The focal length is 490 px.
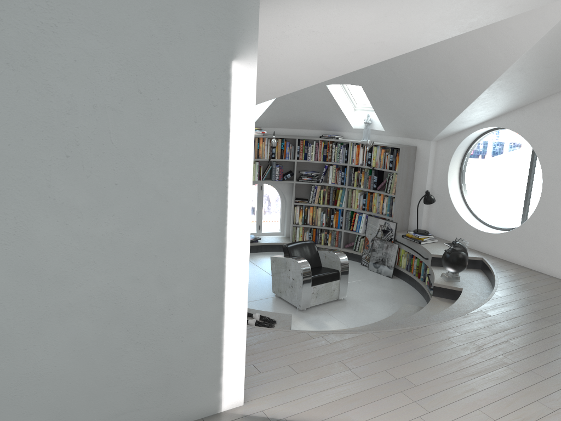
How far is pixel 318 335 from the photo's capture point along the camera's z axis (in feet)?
13.9

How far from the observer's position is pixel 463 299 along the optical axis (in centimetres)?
564

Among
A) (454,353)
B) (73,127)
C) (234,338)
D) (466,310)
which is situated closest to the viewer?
(73,127)

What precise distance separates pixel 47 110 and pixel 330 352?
2.81 m

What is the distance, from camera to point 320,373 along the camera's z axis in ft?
12.0

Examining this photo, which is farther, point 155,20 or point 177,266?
point 177,266

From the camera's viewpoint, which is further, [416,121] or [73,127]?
[416,121]

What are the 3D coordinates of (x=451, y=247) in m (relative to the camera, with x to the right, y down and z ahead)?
(2.16, 0.65, 6.15)

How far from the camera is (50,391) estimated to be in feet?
8.38

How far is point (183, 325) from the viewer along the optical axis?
2.88 m

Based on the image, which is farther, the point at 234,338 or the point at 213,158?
the point at 234,338

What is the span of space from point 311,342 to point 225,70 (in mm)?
2464

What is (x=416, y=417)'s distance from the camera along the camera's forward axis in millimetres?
3200

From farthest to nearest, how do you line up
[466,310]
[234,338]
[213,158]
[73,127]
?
1. [466,310]
2. [234,338]
3. [213,158]
4. [73,127]

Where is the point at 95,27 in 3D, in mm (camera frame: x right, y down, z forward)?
(-883, -803, 2320)

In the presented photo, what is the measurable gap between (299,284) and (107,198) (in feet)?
13.4

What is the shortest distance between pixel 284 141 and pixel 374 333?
15.0 ft

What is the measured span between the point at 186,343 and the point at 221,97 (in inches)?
57.9

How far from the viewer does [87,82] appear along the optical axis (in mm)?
2350

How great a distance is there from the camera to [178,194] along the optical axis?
2.70m

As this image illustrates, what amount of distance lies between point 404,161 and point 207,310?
17.6ft

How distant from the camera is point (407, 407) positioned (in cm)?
330

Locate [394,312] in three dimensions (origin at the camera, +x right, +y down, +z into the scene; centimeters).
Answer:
(151, 154, 642)
